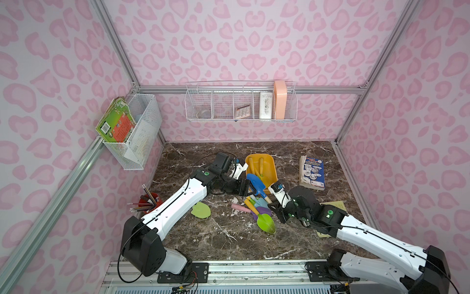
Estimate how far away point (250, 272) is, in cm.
76.4
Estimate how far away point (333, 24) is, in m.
0.779
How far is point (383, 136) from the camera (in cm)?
89.9
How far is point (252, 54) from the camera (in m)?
0.866
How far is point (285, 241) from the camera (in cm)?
82.9
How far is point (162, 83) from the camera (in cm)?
96.8
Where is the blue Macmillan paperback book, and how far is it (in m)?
(311, 170), 1.042 m
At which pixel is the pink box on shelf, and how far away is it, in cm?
(280, 92), 82.8 cm
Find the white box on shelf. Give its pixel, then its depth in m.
(266, 98), 0.937 m
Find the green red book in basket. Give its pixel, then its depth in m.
(117, 123), 0.734 m
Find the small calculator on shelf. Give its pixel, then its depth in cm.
(244, 111), 95.5 cm
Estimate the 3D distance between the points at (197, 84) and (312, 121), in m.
0.730
